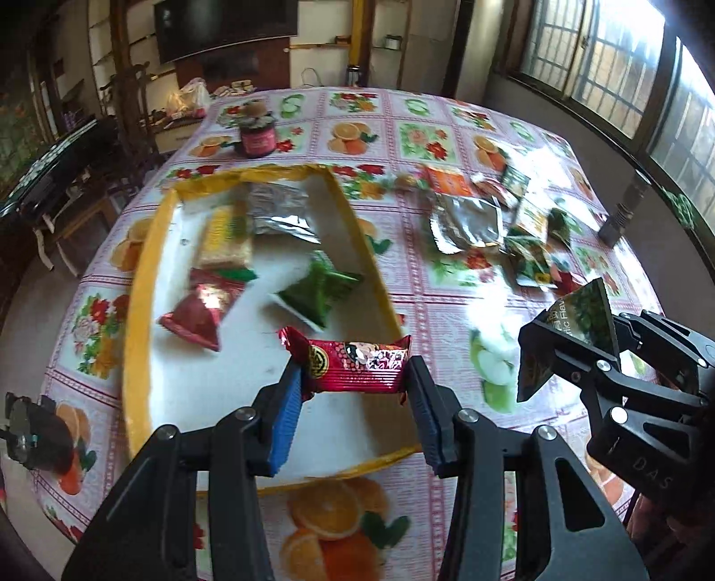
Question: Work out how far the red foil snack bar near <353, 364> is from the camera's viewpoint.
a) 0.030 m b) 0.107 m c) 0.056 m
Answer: b

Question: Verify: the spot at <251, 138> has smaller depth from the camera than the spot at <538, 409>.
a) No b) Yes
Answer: a

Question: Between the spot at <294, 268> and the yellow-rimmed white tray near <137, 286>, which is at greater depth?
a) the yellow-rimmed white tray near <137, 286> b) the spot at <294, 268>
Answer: b

